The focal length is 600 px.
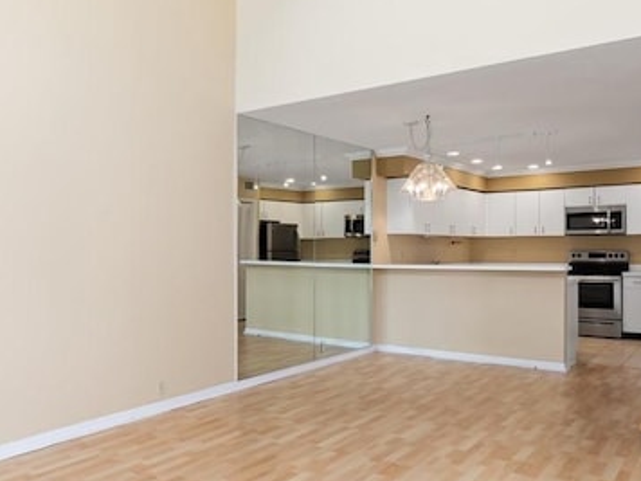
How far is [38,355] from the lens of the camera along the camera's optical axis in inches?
152

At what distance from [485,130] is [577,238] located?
3868mm

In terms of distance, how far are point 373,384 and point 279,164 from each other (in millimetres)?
2359

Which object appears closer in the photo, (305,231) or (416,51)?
(416,51)

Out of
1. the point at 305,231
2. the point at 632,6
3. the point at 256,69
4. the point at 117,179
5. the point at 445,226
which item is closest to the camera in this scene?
the point at 632,6

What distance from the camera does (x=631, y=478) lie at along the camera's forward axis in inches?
139

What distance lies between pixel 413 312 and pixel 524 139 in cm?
241

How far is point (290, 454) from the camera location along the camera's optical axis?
381cm

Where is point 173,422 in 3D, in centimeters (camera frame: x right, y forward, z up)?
(-111, 445, -136)

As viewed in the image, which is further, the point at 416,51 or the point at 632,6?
the point at 416,51

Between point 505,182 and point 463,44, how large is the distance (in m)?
6.08

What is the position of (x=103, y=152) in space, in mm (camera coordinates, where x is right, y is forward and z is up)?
(-1580, 4252, 641)

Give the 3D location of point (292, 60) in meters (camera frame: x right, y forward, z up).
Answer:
(-0.25, 5.11, 1.55)

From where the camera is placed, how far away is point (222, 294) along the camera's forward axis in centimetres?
532

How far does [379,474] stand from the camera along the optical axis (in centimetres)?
351

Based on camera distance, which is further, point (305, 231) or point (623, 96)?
point (305, 231)

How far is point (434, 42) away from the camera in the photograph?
14.3 feet

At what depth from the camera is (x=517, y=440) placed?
418cm

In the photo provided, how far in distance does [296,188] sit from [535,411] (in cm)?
307

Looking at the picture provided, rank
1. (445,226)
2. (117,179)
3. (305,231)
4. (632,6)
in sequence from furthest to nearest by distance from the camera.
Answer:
(445,226)
(305,231)
(117,179)
(632,6)

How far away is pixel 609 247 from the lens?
936cm

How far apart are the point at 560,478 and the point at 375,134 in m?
4.17

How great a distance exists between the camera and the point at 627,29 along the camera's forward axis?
3.64 m
